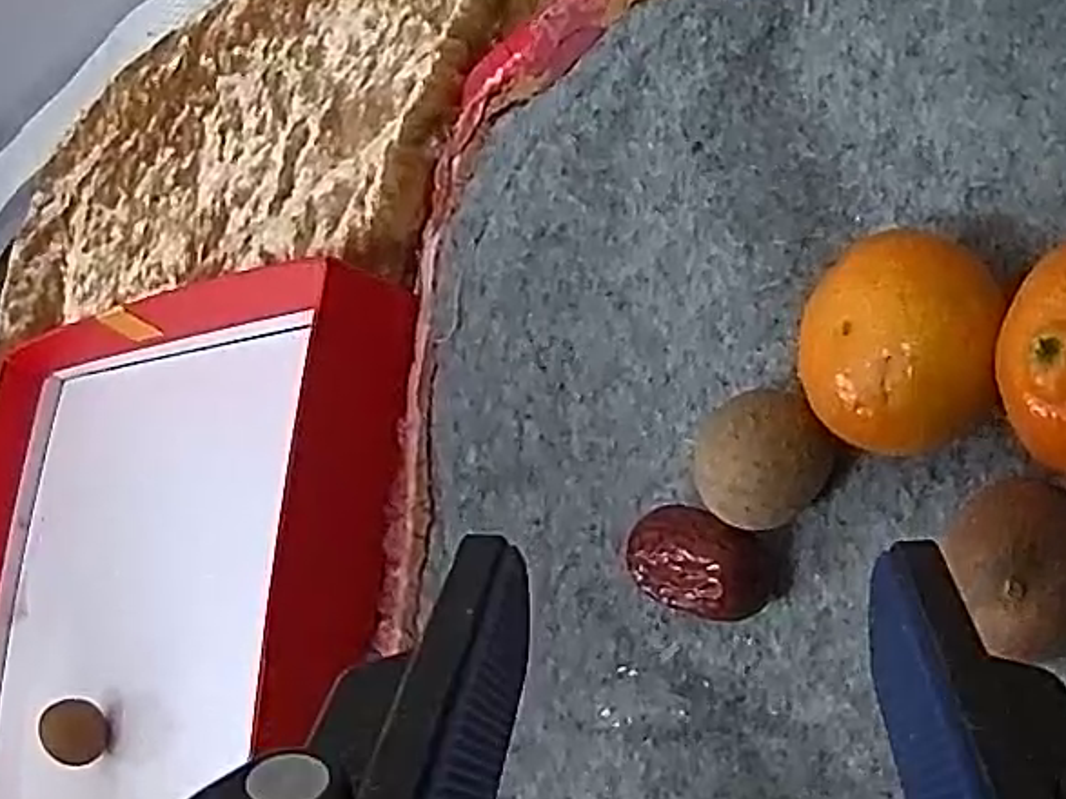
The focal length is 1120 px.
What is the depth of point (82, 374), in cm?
39.8
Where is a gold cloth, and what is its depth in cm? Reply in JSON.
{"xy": [331, 15], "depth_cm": 34.2}
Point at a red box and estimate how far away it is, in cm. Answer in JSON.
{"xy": [367, 378], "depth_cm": 25.0}
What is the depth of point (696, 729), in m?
0.185
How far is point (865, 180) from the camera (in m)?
0.196
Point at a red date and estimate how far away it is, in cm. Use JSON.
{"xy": [698, 563], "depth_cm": 18.3}
